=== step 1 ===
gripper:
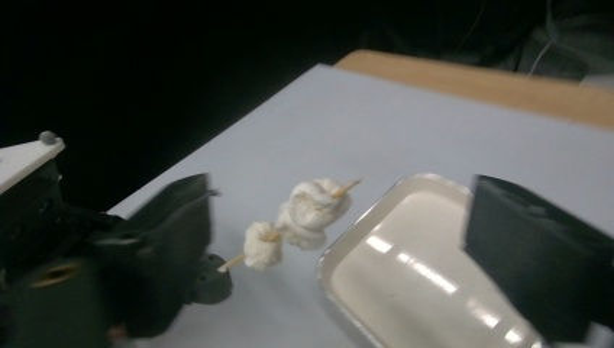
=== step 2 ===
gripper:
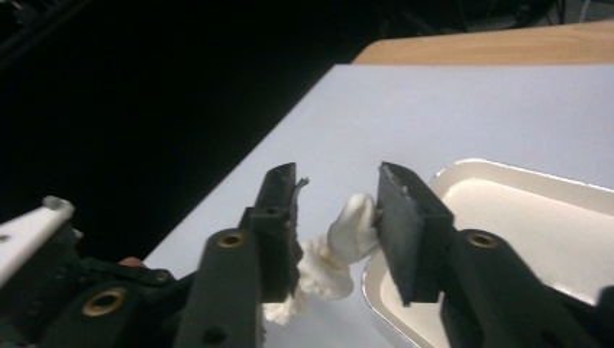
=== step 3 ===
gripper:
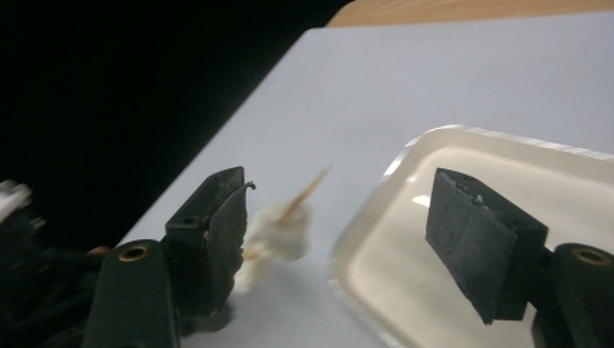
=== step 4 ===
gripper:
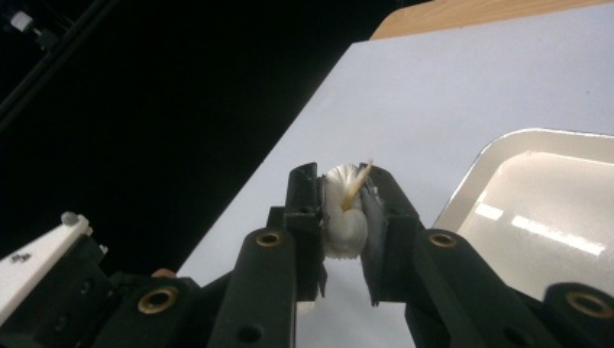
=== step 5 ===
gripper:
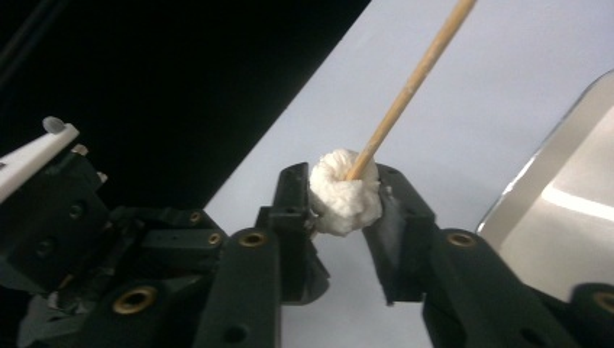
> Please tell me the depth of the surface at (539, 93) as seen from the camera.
Approx. 20.9 centimeters.
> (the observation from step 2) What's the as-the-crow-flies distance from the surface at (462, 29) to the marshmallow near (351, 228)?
Approx. 155.3 centimeters.
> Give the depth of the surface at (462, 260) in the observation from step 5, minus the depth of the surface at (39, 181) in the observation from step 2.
-76.1 centimeters.
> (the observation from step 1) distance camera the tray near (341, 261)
Approx. 28.2 centimeters.
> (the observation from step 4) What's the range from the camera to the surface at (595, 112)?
Approx. 21.3 centimeters.
